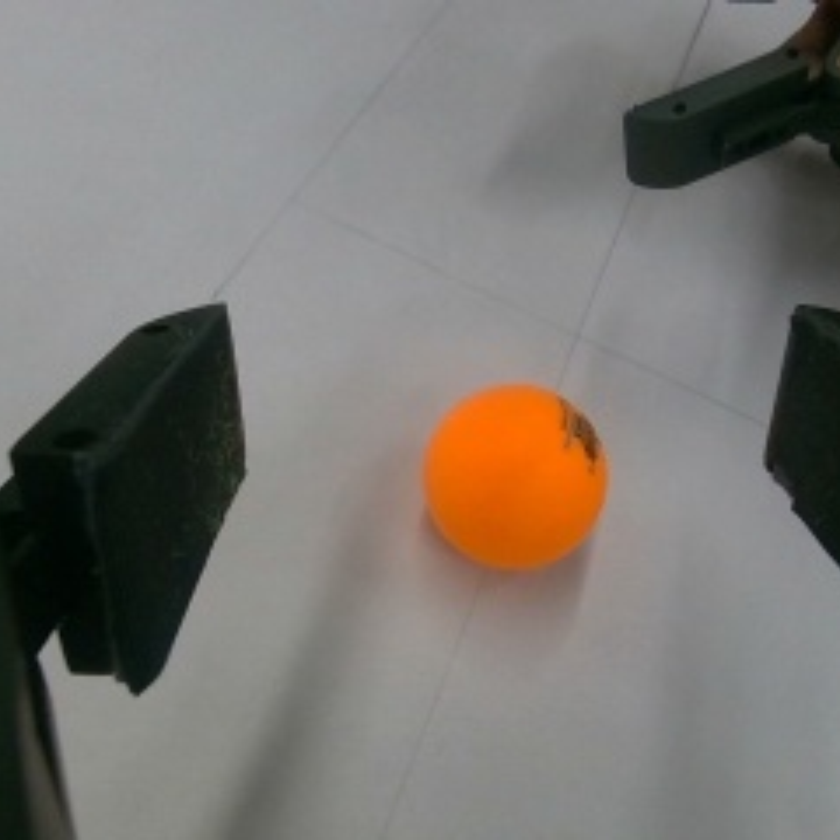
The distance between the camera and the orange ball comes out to 0.150 m.
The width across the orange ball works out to 0.038 m.
